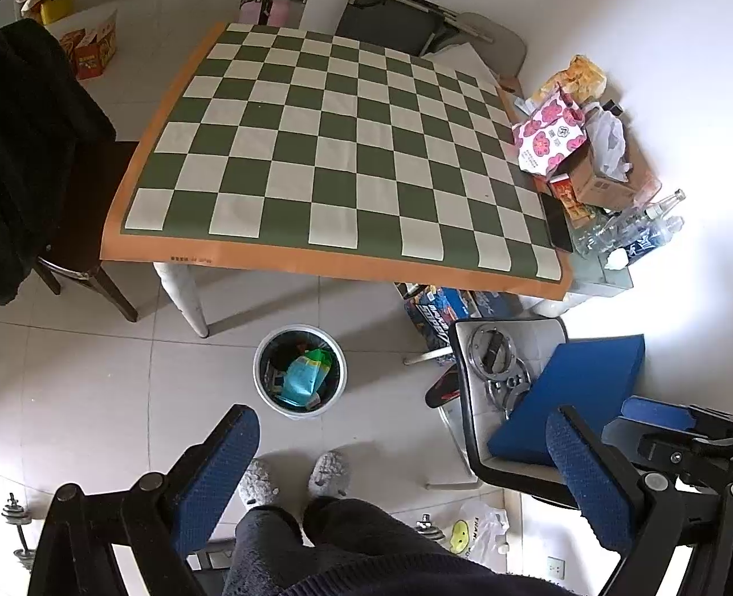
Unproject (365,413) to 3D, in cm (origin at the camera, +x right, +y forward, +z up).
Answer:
(-0.9, 111.0, -38.3)

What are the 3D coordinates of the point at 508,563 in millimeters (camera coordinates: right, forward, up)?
(541, 1007, -1069)

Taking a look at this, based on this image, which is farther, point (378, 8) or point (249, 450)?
point (378, 8)

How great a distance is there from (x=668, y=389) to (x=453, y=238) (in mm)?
701

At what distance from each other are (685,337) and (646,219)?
31.6 cm

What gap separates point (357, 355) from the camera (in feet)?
3.861

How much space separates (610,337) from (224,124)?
3.476ft

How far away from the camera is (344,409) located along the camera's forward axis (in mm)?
1096

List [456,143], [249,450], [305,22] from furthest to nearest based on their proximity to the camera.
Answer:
[305,22], [456,143], [249,450]

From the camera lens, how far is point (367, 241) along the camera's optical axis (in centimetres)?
50.8

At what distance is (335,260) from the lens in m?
0.497

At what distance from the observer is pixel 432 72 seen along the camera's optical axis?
77.6cm

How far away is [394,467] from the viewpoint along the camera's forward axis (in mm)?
1066

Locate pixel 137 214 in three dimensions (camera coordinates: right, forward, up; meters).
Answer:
(-0.335, 0.414, 0.121)

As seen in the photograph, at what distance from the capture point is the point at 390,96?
2.196 ft

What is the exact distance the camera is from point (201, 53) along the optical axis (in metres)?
0.566

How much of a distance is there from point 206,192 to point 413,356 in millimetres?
952

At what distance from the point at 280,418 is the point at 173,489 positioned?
1.029 m

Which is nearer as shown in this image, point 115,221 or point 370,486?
point 115,221

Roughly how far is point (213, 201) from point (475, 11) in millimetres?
1446

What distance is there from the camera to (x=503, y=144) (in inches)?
29.10

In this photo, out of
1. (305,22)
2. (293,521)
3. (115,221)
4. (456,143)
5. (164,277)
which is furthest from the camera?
(305,22)
